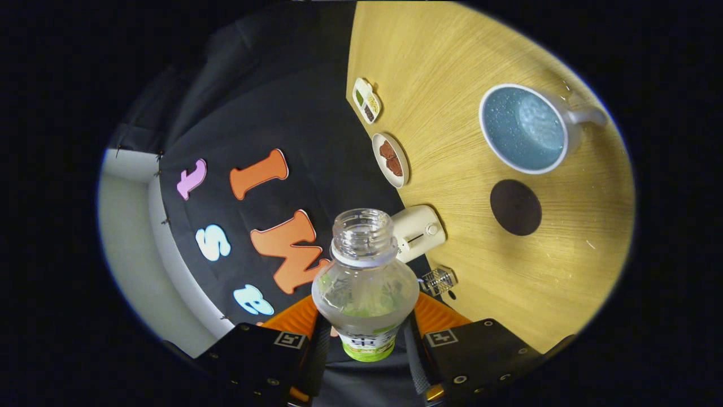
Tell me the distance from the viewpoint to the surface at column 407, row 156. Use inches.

approx. 17.1 in

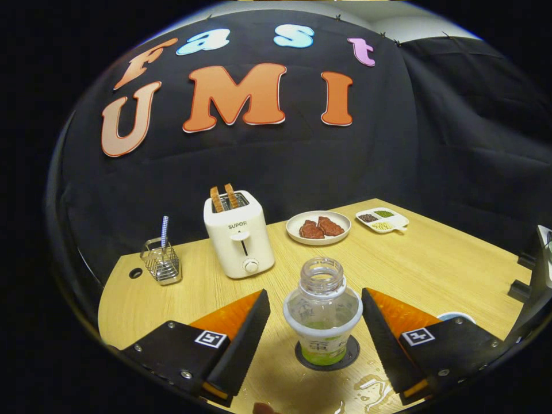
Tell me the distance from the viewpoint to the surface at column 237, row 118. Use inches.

approx. 19.9 in

